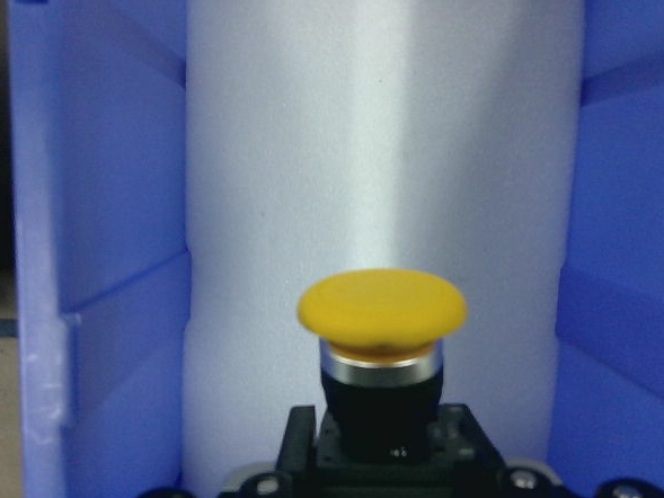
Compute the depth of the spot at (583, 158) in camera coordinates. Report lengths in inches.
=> 9.0 inches.
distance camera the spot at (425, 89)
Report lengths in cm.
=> 23.2 centimeters.
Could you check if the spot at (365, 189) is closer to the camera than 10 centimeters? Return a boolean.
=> False
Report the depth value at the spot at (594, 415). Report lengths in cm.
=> 21.5 centimeters.
